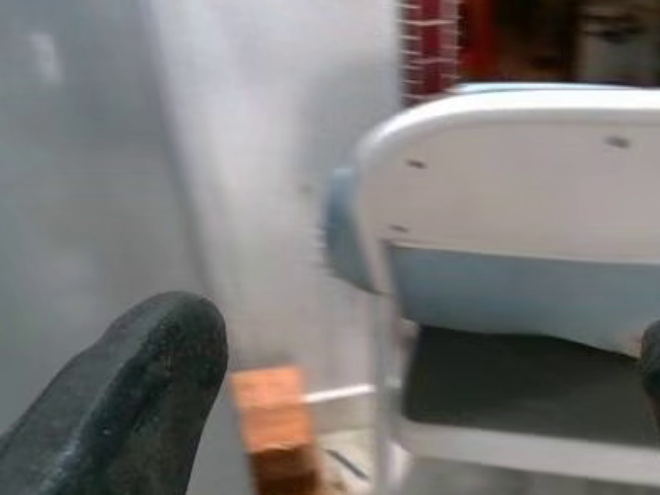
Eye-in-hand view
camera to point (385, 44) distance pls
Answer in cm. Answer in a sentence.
Along the camera's viewing axis, point (385, 44) is 95.5 cm out.
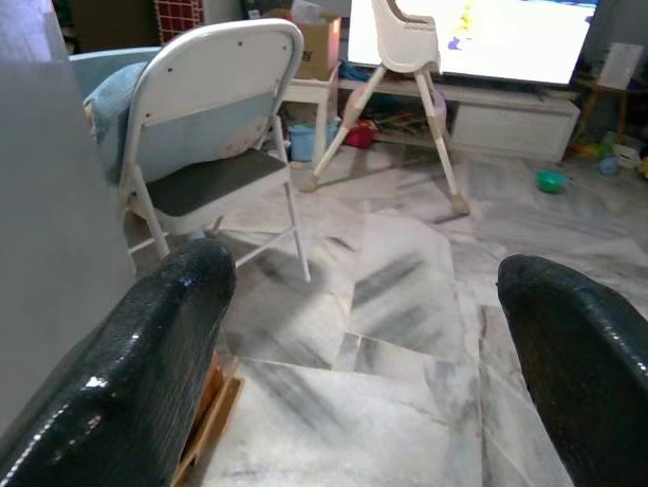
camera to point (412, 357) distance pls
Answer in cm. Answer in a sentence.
Along the camera's viewing axis, point (412, 357) is 108.2 cm out.
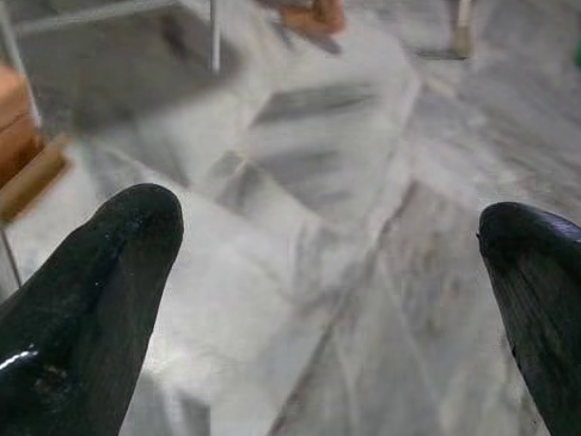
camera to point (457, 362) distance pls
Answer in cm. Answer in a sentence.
Along the camera's viewing axis, point (457, 362) is 90.2 cm out.
